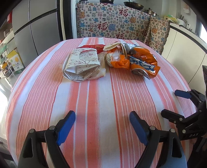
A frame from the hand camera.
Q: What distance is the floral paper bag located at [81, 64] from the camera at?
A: Close to 5.3 inches.
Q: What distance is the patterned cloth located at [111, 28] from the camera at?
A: Close to 30.3 inches.
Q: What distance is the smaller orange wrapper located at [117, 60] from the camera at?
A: Close to 6.0 inches.
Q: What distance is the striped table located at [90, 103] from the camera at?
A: Close to 5.2 inches.
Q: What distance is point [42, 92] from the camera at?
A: Close to 5.5 inches.
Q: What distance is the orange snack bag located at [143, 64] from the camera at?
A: Close to 6.0 inches.
